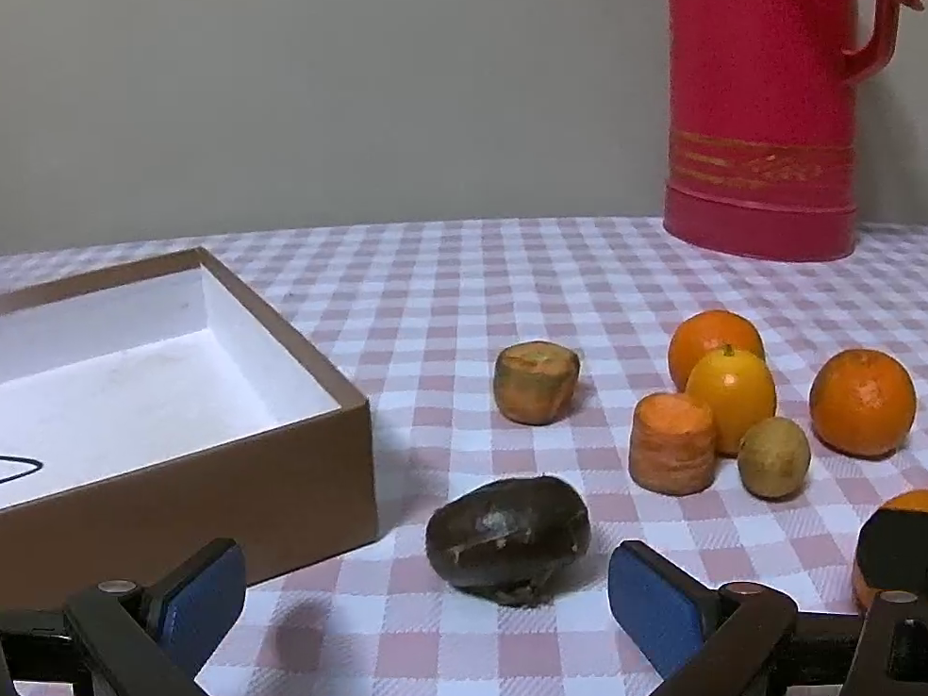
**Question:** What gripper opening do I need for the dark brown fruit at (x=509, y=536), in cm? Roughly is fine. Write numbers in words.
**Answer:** four centimetres

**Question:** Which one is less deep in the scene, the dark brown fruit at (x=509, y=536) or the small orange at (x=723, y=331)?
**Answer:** the dark brown fruit

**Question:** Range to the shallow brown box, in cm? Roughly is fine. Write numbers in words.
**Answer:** twenty-eight centimetres

